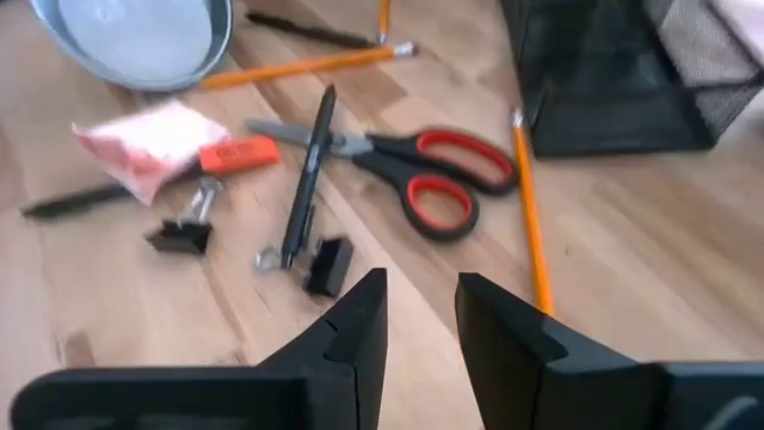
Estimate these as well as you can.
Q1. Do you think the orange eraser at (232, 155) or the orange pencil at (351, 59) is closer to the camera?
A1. orange eraser

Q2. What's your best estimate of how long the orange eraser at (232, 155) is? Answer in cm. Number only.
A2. 5.0

